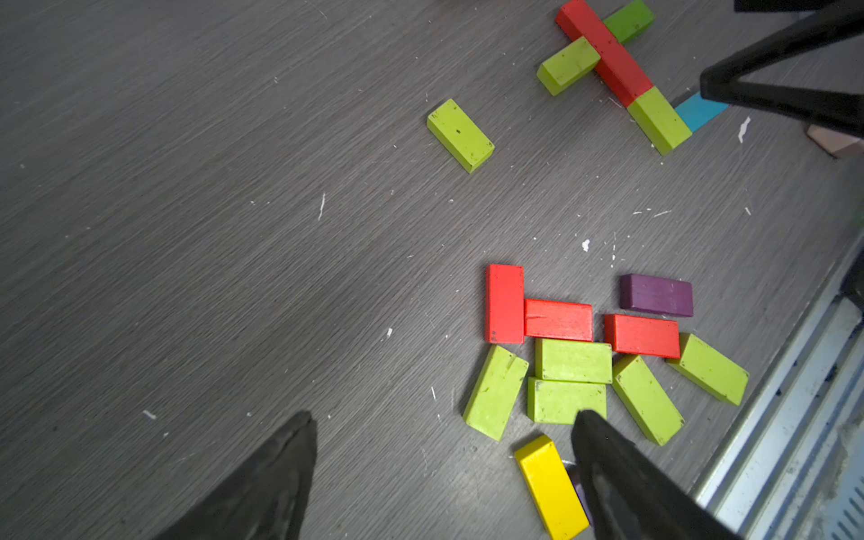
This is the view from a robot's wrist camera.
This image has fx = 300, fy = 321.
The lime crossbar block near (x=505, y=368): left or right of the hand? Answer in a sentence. Horizontally, the lime crossbar block near (x=505, y=368) is offset from the gripper to the right.
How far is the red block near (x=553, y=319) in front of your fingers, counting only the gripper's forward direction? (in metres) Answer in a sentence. Along the gripper's pointing direction, the red block near (x=553, y=319) lies ahead of the fingertips by 0.137 m.
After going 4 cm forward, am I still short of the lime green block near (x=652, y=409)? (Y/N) Y
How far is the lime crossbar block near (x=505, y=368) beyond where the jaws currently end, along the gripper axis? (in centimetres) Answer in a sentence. The lime crossbar block near (x=505, y=368) lies ahead of the gripper tips, along the gripper axis, by 11.1 cm.
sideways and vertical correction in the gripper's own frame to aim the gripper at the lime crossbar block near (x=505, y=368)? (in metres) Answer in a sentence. The gripper should go 0.051 m to the right and 0.089 m down.
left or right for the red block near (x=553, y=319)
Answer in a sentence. To bring the tool in line with the red block near (x=553, y=319), nudge it right.
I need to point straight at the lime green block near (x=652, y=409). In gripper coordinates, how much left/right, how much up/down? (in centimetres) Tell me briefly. Shift 16.9 cm to the right and 12.1 cm down.
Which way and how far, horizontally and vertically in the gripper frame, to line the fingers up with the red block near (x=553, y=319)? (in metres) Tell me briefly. You'd move 0.092 m to the right and 0.064 m down.
